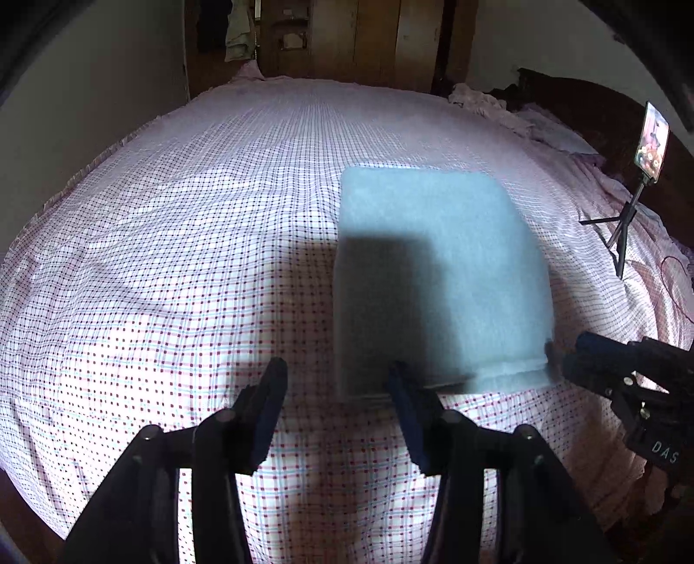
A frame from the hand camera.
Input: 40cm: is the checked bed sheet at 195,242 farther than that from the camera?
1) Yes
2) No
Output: 2
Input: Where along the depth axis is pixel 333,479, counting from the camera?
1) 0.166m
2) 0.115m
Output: 2
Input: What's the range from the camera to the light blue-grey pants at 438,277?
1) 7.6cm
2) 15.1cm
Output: 2
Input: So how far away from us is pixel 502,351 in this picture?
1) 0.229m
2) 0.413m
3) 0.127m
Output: 3
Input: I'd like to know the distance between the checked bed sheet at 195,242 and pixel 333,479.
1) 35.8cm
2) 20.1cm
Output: 2
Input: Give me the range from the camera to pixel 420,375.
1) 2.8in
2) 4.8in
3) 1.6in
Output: 2
